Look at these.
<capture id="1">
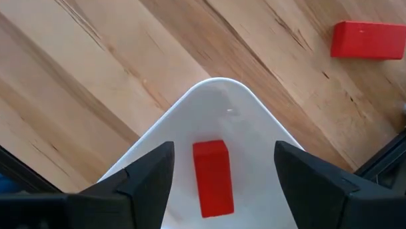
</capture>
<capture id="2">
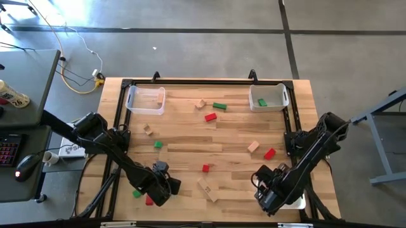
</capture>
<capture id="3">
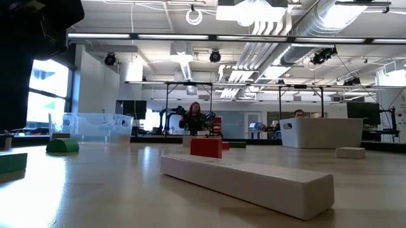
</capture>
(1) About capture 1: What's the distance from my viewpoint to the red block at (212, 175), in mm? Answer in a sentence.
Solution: The depth is 179mm.
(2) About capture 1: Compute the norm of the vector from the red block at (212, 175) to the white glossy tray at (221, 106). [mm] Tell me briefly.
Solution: About 65mm.
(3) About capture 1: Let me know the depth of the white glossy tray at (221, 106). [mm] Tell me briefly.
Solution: Roughly 206mm from the viewpoint.
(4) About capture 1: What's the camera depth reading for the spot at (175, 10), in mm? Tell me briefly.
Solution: 187mm or so.
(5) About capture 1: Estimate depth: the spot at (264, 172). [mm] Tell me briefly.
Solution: Around 225mm.
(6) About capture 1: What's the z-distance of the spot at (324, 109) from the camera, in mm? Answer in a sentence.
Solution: It's roughly 218mm from the lens.
